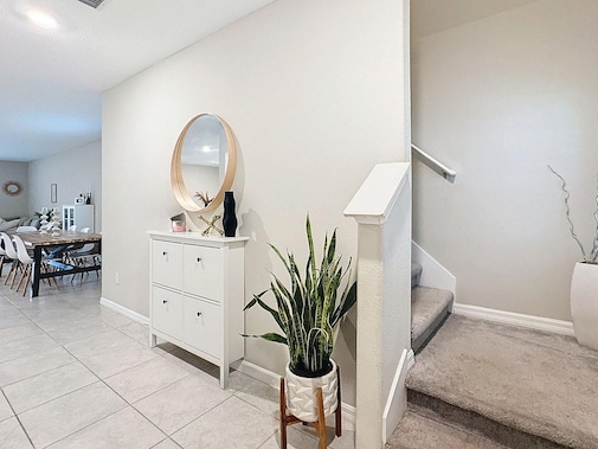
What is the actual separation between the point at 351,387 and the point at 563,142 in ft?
6.64

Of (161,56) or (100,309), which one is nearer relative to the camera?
(161,56)

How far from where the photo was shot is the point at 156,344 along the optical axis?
2714 mm

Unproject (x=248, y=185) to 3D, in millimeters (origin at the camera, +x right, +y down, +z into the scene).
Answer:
(-349, -276, 2188)

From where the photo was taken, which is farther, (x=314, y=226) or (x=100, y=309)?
(x=100, y=309)

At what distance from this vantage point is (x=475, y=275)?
2.36 metres

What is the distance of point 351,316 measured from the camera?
1.77 m

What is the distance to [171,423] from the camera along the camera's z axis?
1.77 metres

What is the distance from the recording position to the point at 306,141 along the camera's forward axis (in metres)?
1.86

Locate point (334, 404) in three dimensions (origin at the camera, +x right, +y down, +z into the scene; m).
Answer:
(0.17, 0.85, 1.56)

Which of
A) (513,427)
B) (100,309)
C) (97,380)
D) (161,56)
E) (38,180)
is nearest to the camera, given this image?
(513,427)

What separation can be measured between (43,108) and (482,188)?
5.44m

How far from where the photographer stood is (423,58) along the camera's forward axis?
2.47 metres

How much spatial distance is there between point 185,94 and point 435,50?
207 cm

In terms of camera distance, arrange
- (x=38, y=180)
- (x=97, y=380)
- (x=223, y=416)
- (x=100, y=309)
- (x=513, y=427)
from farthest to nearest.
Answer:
(x=38, y=180), (x=100, y=309), (x=97, y=380), (x=223, y=416), (x=513, y=427)

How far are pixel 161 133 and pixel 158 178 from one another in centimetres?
41

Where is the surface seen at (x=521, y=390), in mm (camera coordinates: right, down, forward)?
(996, 736, 1444)

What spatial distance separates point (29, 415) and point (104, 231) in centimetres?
220

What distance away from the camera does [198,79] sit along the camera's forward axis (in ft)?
8.19

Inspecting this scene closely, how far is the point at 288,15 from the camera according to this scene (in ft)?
6.27

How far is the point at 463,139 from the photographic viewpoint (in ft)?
7.72

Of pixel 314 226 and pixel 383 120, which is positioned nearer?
pixel 383 120

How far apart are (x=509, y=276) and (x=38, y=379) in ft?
10.8
